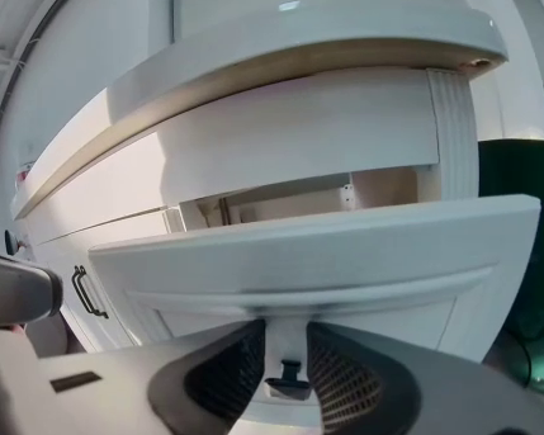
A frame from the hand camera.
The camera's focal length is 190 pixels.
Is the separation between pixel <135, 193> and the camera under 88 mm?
nope
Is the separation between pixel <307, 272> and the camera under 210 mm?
yep
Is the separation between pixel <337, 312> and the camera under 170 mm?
yep
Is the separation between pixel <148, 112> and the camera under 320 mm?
yep
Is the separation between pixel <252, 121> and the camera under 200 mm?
yep
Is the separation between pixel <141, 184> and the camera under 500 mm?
yep
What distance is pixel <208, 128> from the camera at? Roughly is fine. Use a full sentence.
The camera's distance to pixel <208, 128> comes out to 166 mm.
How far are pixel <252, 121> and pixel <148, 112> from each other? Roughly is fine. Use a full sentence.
The Euclidean distance from pixel <252, 121> to pixel <148, 112> measures 95 mm.
